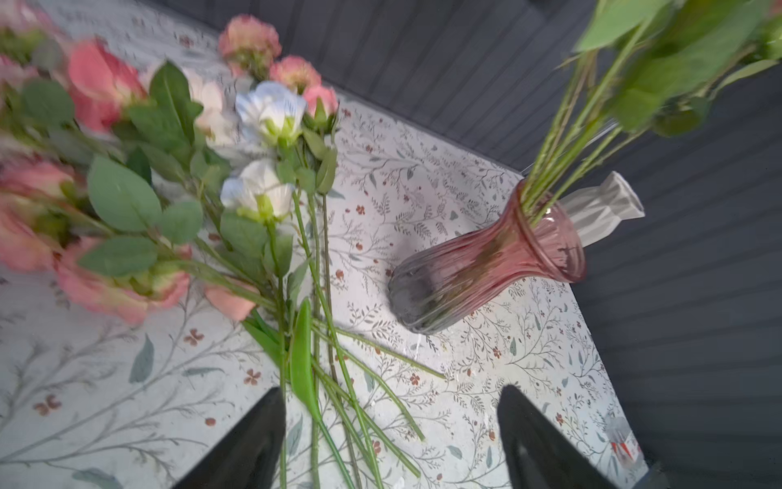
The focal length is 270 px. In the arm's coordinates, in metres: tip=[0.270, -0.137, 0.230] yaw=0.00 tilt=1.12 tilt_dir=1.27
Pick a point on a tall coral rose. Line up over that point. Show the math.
Tall coral rose: at (107, 87)
Going straight down, the gripper lands at: (264, 423)
Gap right in the image: about -0.205 m
Gap up in the image: about 0.249 m
Image right, in the arm's axes = (cos(yaw), sin(yaw)) = (cos(0.00), sin(0.00)) = (1.000, 0.000)
Image up, in the arm's axes = (-sin(yaw), cos(yaw)) = (0.000, 1.000)
Move = gap right * image right + gap up * image up = -0.205 * (1.000, 0.000) + 0.249 * (0.000, 1.000) = (-0.205, 0.249) m
Target = tip + move = (0.270, -0.137) + (-0.205, 0.249) = (0.065, 0.112) m
Distance to move = sqrt((-0.205)^2 + 0.249^2) = 0.323 m
Lined up before moving (within 0.02 m)? 0.323 >= 0.02, so no
